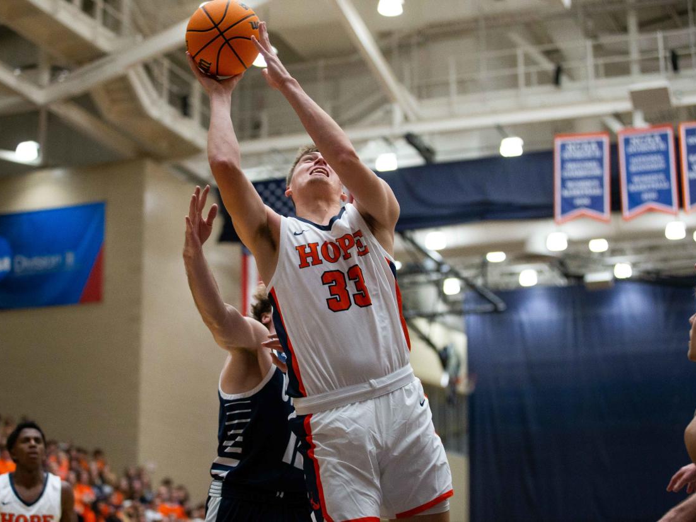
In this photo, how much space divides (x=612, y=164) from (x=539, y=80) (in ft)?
17.0

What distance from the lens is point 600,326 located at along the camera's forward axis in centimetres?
2154

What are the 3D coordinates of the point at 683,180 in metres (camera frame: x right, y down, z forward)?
(5.50, -1.32, 14.86)

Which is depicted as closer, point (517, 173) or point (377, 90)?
point (517, 173)

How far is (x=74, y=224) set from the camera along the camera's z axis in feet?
64.6

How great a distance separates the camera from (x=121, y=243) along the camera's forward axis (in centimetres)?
1932

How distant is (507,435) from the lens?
21.5 m

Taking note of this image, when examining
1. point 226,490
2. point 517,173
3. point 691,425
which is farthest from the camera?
point 517,173

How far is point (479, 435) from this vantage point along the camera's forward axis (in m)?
21.8

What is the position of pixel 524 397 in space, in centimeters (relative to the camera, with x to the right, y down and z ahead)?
(424, 327, 2166)

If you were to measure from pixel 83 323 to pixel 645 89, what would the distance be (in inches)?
480

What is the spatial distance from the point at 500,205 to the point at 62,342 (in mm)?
9798

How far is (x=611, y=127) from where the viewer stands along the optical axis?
19.1m

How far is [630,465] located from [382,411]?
18.3m

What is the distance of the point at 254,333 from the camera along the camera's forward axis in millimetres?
4584

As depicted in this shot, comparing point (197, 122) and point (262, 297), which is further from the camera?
point (197, 122)

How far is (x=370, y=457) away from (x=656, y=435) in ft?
60.7

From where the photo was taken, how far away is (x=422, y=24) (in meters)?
18.9

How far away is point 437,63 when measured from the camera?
19728 mm

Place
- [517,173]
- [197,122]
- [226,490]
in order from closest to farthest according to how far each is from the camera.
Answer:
[226,490] → [517,173] → [197,122]

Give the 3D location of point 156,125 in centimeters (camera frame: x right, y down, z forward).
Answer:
(-390, -276, 1833)

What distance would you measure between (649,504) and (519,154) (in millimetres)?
8933

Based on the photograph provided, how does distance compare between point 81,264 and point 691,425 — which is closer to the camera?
point 691,425
